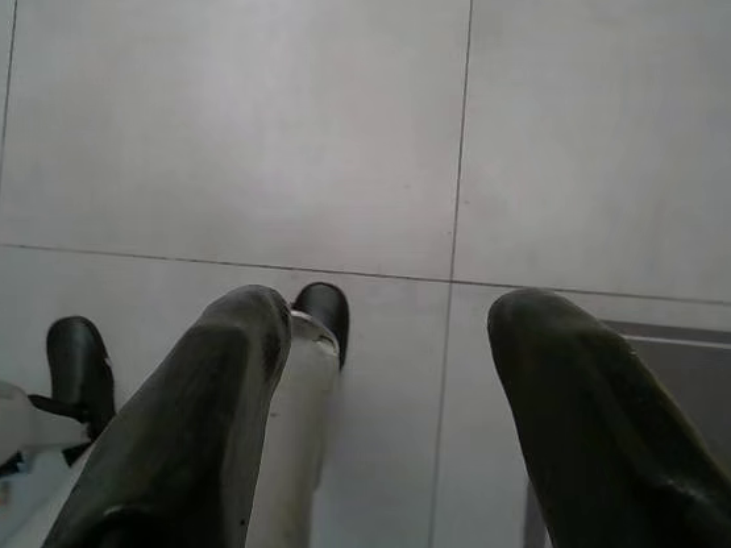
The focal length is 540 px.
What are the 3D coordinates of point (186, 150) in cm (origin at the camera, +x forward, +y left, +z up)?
(64.0, 22.0, 15.2)

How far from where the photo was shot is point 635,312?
2.115 ft

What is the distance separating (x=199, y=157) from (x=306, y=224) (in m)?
0.156

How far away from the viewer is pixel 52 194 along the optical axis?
647 mm

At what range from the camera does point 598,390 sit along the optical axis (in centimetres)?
6.9

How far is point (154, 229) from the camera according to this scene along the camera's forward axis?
649 mm

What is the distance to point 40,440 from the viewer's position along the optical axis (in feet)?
1.666

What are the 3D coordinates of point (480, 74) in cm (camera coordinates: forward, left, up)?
(62.8, -13.6, 23.8)

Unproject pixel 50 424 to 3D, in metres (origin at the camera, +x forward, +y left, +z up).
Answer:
(0.533, 0.322, -0.155)

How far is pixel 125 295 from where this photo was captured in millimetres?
654

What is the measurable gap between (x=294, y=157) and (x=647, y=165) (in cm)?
42.1

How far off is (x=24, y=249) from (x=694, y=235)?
2.699 feet

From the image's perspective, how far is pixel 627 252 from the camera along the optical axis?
64.1cm

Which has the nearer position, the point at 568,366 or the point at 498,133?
the point at 568,366

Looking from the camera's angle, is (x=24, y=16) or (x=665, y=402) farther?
(x=24, y=16)

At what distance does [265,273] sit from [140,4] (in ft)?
1.197

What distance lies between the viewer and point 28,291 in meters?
0.654

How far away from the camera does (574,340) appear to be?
0.076 m

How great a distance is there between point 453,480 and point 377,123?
0.441m

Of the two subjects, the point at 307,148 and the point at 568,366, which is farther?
the point at 307,148

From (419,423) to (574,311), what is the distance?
0.582 m
